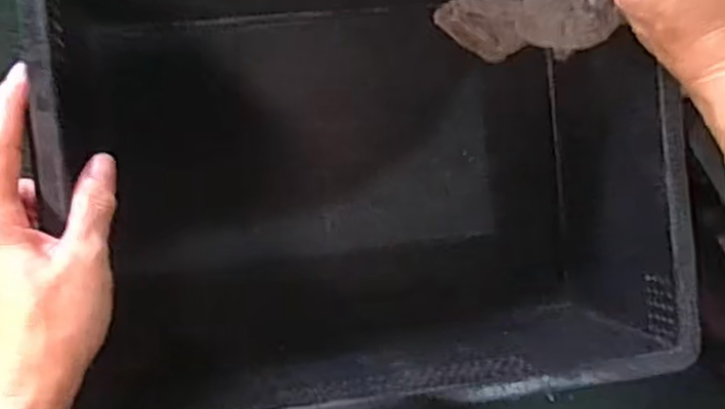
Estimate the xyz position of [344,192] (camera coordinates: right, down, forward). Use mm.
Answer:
(-12, -8, 477)

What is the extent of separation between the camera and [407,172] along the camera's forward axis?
0.489 m

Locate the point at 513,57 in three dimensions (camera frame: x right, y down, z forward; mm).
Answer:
(102, -100, 496)

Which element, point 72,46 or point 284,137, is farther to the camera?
point 284,137

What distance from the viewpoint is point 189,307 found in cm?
43.8

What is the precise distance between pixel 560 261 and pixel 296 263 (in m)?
0.182

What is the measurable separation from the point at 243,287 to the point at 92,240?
0.142 metres

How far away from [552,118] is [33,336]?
360mm

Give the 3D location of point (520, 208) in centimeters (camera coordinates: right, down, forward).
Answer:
(10.8, 0.3, 50.6)

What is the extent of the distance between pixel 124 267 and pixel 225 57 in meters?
0.142

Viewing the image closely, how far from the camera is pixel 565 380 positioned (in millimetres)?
397

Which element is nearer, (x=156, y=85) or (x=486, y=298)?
(x=156, y=85)

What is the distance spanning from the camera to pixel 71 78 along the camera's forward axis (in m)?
0.420

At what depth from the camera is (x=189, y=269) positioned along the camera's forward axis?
44.2 cm

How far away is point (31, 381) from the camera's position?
0.296 m

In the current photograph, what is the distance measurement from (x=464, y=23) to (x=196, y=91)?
18.3 cm

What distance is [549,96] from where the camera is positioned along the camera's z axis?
1.659ft

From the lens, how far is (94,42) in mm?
420

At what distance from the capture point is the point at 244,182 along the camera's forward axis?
45.7 centimetres

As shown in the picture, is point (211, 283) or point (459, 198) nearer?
point (211, 283)

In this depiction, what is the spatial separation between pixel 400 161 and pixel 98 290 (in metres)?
0.232
